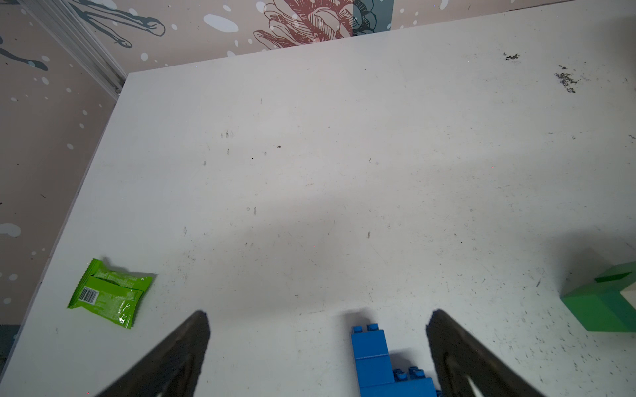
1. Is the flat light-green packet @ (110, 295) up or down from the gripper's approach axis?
It's down.
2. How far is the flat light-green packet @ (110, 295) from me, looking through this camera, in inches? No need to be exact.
About 10 inches from the camera.
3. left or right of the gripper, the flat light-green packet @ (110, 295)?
Left, judging by the image.
